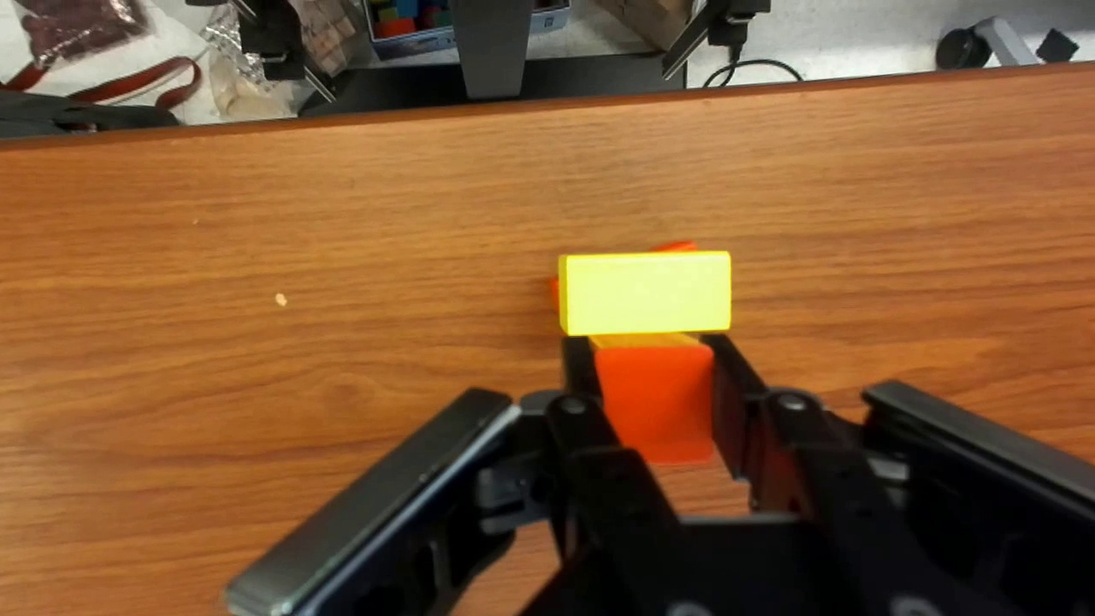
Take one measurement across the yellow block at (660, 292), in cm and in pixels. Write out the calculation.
True size ≈ 5.1 cm
Opposite edges: (559, 296), (731, 290)
Size in pixels = sqrt((731 - 559)^2 + (296 - 290)^2) = 172 px
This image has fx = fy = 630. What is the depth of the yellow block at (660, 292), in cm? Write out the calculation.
Distance = focal length * true size / size in pixels = 630 * 5.1 / 172 = 18.7 cm
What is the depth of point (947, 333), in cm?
30.4
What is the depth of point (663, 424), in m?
0.156
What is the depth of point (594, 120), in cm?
28.1
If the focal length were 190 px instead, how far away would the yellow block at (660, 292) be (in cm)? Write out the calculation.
Distance = focal length * true size / size in pixels = 190 * 5.1 / 172 = 5.6 cm
